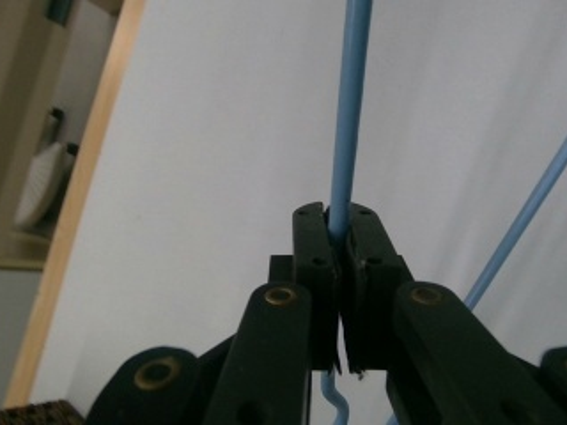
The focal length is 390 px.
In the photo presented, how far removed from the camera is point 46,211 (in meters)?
1.741

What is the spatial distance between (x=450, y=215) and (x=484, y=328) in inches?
5.03

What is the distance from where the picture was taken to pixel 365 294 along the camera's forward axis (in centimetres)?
7.8

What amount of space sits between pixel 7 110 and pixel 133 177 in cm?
113.0

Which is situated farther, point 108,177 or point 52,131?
point 52,131

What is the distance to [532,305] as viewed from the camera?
0.505 ft

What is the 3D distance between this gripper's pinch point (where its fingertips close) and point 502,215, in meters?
0.099

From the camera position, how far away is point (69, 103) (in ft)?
6.035

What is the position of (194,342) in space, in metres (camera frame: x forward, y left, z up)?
(0.266, 0.061, -0.090)

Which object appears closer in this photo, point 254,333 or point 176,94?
point 254,333

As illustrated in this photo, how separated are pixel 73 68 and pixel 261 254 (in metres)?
2.067

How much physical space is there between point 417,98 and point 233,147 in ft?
0.434

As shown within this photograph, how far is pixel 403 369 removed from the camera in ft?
0.240

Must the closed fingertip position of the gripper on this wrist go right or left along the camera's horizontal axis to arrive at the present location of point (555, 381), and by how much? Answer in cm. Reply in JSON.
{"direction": "right", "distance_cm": 2.6}

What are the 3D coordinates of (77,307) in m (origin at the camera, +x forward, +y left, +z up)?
(0.366, 0.195, -0.089)

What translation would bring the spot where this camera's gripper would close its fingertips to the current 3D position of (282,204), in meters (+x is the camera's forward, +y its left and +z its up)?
(0.128, 0.013, 0.013)

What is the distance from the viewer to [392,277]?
3.03 inches

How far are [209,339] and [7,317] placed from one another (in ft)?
4.147

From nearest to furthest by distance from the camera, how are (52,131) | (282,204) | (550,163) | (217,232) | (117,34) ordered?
1. (550,163)
2. (282,204)
3. (217,232)
4. (117,34)
5. (52,131)

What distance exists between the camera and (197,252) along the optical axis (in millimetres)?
279

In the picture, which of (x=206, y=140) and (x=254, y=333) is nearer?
(x=254, y=333)

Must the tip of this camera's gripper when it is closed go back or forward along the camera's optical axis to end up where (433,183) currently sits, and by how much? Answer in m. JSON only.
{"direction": "forward", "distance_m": 0.073}

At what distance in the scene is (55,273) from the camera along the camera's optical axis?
0.440 meters

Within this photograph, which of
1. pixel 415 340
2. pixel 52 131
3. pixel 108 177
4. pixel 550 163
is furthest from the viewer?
pixel 52 131

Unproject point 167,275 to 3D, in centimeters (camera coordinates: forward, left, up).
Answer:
(29.6, 8.8, -4.8)

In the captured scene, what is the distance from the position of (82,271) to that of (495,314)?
353 mm

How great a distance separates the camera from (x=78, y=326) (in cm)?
35.7
